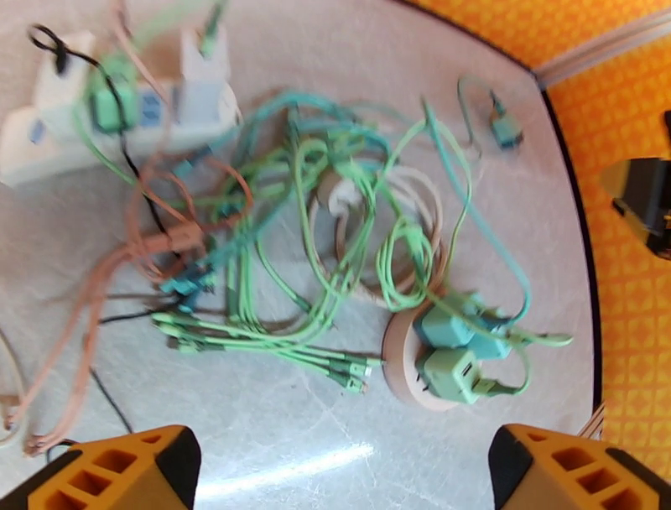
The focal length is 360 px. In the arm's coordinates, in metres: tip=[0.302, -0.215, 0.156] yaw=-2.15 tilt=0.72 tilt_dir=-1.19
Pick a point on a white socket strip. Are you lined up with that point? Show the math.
White socket strip: at (50, 143)
Going straight down, the gripper lands at: (235, 361)
Offset right in the image: about -0.137 m
Offset up in the image: about 0.130 m
Image right, in the arm's axes = (cos(yaw), sin(yaw)) = (cos(-2.15), sin(-2.15)) = (-0.547, -0.837)
Image up, in the arm's axes = (-sin(yaw), cos(yaw)) = (0.837, -0.547)
Move = offset right * image right + offset up * image up = -0.137 * (-0.547, -0.837) + 0.130 * (0.837, -0.547) = (0.184, 0.044) m
Target = tip + move = (0.302, -0.215) + (0.184, 0.044) = (0.486, -0.171) m
Distance to move = sqrt(0.184^2 + 0.044^2) = 0.189 m
Lined up (within 0.02 m)? 0.189 >= 0.02, so no
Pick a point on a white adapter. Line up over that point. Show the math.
White adapter: at (205, 92)
Going straight down, the gripper lands at: (235, 361)
Offset right in the image: about -0.038 m
Offset up in the image: about 0.155 m
Image right, in the arm's axes = (cos(yaw), sin(yaw)) = (cos(-2.15), sin(-2.15)) = (-0.547, -0.837)
Image up, in the arm's axes = (-sin(yaw), cos(yaw)) = (0.837, -0.547)
Move = offset right * image right + offset up * image up = -0.038 * (-0.547, -0.837) + 0.155 * (0.837, -0.547) = (0.151, -0.053) m
Target = tip + move = (0.302, -0.215) + (0.151, -0.053) = (0.453, -0.268) m
Distance to move = sqrt(0.151^2 + (-0.053)^2) = 0.160 m
Lined up before the move (within 0.02 m)? 0.160 >= 0.02, so no
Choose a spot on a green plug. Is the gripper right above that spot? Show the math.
Green plug: at (114, 101)
Going straight down, the gripper lands at: (235, 361)
Offset right in the image: about -0.091 m
Offset up in the image: about 0.144 m
Image right, in the arm's axes = (cos(yaw), sin(yaw)) = (cos(-2.15), sin(-2.15)) = (-0.547, -0.837)
Image up, in the arm's axes = (-sin(yaw), cos(yaw)) = (0.837, -0.547)
Move = offset right * image right + offset up * image up = -0.091 * (-0.547, -0.837) + 0.144 * (0.837, -0.547) = (0.170, -0.003) m
Target = tip + move = (0.302, -0.215) + (0.170, -0.003) = (0.472, -0.218) m
Distance to move = sqrt(0.170^2 + (-0.003)^2) = 0.170 m
Lined up (within 0.02 m)? 0.170 >= 0.02, so no
